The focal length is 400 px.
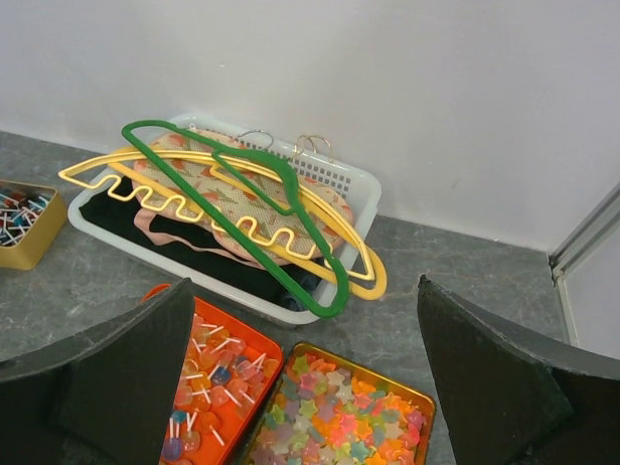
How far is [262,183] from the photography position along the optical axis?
0.53m

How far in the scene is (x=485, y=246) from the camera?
2.105 ft

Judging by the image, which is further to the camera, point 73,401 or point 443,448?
point 443,448

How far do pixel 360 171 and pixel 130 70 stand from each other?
14.91 inches

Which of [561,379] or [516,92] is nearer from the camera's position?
[561,379]

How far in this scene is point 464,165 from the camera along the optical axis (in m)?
0.58

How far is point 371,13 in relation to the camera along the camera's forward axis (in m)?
0.46

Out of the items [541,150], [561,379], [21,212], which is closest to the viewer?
[561,379]

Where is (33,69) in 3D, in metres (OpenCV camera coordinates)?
(-0.442, -0.260, 0.625)

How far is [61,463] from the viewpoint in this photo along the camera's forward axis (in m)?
0.07

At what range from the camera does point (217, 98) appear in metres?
0.59

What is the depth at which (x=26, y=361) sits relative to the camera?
0.08 m

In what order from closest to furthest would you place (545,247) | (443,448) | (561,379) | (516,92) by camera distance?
(561,379) → (443,448) → (516,92) → (545,247)

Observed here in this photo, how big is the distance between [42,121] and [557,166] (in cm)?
84.6

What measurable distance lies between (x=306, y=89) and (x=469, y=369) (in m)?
0.51

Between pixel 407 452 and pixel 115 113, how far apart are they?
656 millimetres

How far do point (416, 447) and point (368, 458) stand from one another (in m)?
0.06

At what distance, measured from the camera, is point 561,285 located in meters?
0.61

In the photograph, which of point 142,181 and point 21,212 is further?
point 21,212

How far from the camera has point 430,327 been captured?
0.13 metres

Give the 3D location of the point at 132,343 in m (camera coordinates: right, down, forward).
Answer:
(-0.045, 0.028, 0.098)

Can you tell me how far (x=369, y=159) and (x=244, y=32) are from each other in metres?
0.25

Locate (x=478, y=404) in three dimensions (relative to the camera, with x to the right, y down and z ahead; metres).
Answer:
(0.042, 0.043, 0.096)
